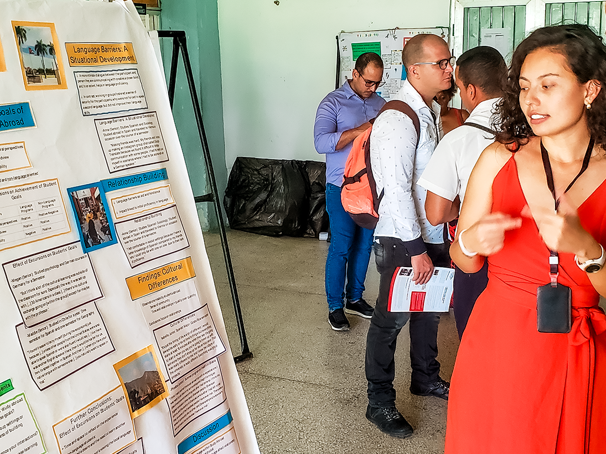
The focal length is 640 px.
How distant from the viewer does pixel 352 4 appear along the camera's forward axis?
5622 mm

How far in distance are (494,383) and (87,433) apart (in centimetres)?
89

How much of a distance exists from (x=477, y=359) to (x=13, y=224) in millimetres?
1051

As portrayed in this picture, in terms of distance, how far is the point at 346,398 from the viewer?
288 centimetres

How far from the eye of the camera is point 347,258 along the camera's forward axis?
12.8 feet

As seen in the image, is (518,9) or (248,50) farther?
(248,50)

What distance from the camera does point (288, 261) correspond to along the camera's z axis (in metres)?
5.16

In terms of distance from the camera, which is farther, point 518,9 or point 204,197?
point 518,9

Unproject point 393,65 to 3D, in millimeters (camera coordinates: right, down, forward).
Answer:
(772, -1384, 5503)

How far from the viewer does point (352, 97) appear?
4113mm

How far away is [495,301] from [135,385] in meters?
0.84

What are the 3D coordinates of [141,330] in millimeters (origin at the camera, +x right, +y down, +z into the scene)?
(-308, 198, 1221)

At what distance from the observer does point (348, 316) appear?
3.94 metres

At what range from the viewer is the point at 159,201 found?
4.36 feet

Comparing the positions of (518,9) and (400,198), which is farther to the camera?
(518,9)

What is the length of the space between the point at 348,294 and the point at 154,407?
2.90m

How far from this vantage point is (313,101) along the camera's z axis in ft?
19.6

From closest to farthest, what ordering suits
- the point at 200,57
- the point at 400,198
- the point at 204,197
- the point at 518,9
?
1. the point at 400,198
2. the point at 204,197
3. the point at 518,9
4. the point at 200,57

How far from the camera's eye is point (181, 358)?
131 cm

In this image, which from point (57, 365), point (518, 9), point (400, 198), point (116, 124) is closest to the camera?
point (57, 365)

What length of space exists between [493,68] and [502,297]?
117 centimetres

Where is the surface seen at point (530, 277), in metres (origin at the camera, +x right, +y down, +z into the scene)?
(0.51, 0.11, 1.44)

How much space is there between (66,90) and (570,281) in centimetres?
110
